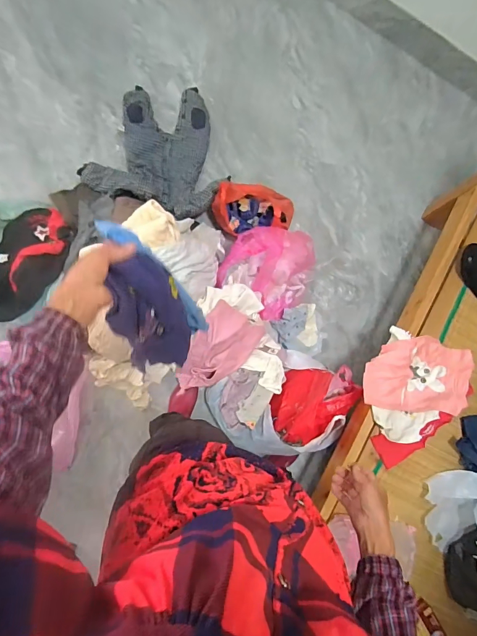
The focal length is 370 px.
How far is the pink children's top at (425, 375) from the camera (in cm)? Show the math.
Edges: (363, 375), (472, 375)
True size ≈ 31.6 cm
Size in the image = 472 - 363 = 109 px
Distance from the camera = focal length · true size / size in the image = 370 · 31.6 / 109 = 107.3 cm
